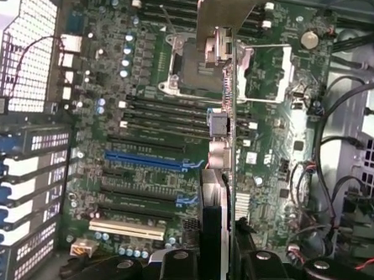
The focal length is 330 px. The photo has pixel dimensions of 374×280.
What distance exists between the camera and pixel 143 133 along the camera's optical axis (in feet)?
1.26

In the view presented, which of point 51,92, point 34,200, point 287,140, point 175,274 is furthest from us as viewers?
point 287,140

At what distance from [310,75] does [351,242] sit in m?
0.18

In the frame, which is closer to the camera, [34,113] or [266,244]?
[34,113]

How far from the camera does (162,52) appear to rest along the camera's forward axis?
1.241ft

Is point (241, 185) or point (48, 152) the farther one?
point (241, 185)

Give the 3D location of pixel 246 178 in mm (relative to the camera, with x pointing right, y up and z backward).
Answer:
(70, -45, -385)

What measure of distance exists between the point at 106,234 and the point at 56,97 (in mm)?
165

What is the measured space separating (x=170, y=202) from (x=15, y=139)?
179 mm

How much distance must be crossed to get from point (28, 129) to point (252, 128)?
0.23m

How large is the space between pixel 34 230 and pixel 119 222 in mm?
92

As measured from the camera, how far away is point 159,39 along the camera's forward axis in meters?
0.38

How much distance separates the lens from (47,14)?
323mm

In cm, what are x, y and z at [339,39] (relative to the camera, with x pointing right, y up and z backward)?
(18.4, 12.2, -38.6)

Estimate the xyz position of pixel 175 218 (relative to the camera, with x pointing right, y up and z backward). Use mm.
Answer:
(-12, -91, -389)

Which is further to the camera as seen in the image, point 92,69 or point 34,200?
point 92,69

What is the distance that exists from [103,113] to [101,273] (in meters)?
0.30

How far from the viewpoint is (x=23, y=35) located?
0.28m

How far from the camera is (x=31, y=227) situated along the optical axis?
1.069 ft

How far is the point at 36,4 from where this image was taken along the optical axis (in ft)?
0.98

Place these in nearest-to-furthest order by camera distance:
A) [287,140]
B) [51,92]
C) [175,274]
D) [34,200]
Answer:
[175,274] → [34,200] → [51,92] → [287,140]

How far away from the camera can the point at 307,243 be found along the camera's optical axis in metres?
0.39

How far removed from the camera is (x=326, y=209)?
14.97 inches
